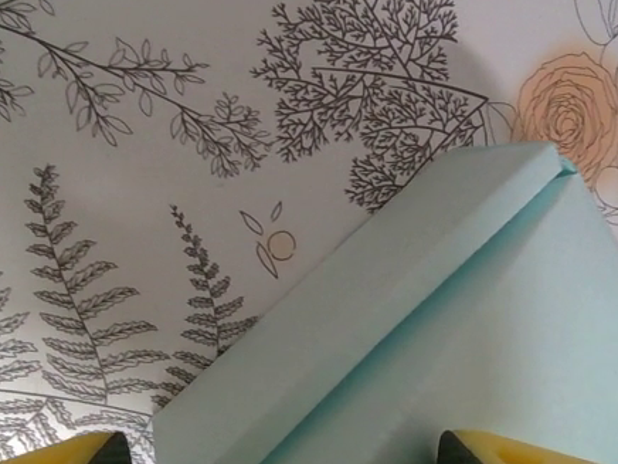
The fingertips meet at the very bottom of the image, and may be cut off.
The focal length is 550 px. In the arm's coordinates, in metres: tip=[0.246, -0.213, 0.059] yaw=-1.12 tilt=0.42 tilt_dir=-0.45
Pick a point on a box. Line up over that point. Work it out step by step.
Box: at (408, 382)
Going straight down, the gripper lands at: (270, 439)
Error right in the picture ≈ 0.024 m
Error up in the picture ≈ 0.010 m
Picture right, in the arm's axes = (cos(yaw), sin(yaw)) = (cos(-1.12), sin(-1.12)) = (0.436, -0.900)
Picture up, in the arm's axes = (-sin(yaw), cos(yaw)) = (0.900, 0.436)
Move = error right × picture right + error up × picture up = 0.024 × (0.436, -0.900) + 0.010 × (0.900, 0.436) = (0.019, -0.017) m
Goal = tip + move = (0.246, -0.213) + (0.019, -0.017) = (0.265, -0.230) m
Length of the move = √(0.019² + (-0.017)²) = 0.025 m
Lined up before moving (within 0.02 m)? 0.025 ≥ 0.02, so no
